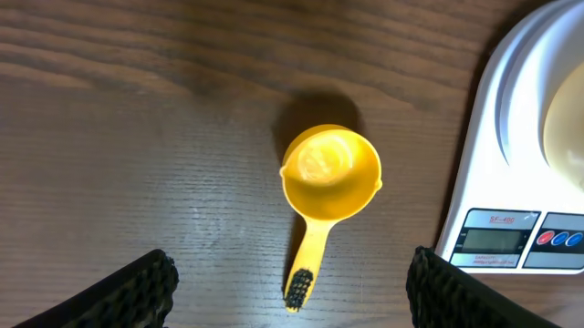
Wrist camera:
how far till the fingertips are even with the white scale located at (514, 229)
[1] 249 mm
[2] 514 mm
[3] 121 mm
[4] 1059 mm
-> 3
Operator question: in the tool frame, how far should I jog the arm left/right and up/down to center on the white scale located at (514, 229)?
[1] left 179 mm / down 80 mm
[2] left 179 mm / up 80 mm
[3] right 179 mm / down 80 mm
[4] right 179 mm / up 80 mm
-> 3
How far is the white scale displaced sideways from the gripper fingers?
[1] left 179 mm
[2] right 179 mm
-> 2
